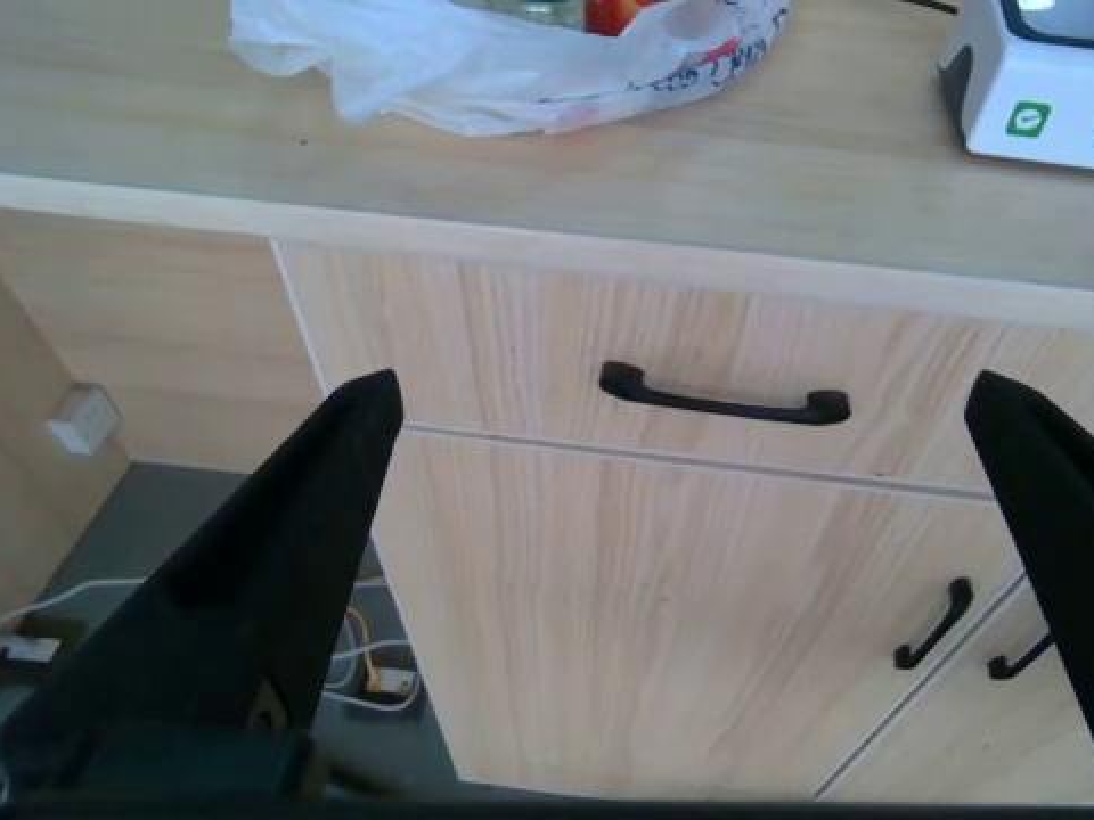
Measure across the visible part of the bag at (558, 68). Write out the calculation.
Actual size ≈ 24.2 cm
Endpoints: (256, 68), (746, 68)
Apparent size = 746 - 256 = 490 px
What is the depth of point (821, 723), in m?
0.691
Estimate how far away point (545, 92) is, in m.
0.347
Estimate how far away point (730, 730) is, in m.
0.730
